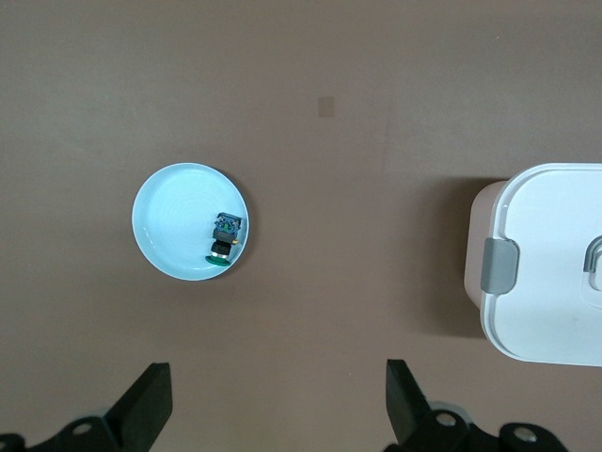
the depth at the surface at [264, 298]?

About 59.5 centimeters.

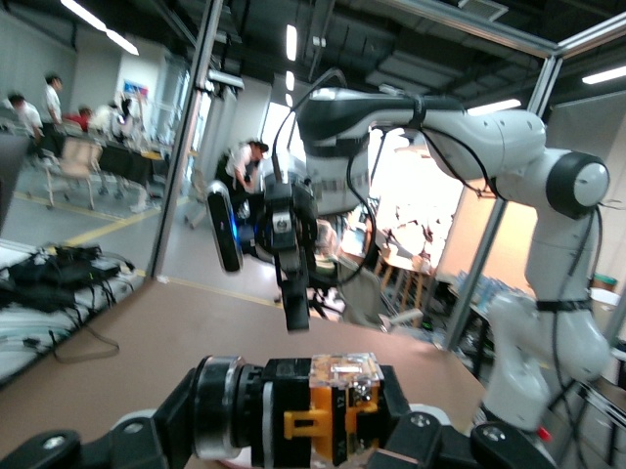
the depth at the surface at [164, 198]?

About 133.0 centimeters.

